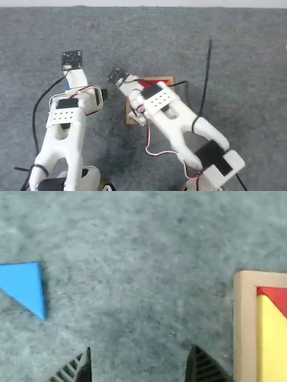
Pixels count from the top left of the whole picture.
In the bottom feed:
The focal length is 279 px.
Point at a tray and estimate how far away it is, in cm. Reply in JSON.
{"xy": [243, 323], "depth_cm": 16.0}
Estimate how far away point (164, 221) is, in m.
0.167
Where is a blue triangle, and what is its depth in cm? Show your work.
Pixel: (19, 286)
Opposite edges: (9, 295), (35, 261)
Size in pixels = sqrt((35 - 9)**2 + (295 - 261)**2) = 43 px
Physical size ~ 2.3 cm
Depth = focal length * physical size / size in pixels = 279 * 2.3 / 43 = 14.9 cm
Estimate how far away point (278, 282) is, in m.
0.163
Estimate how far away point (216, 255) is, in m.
0.166
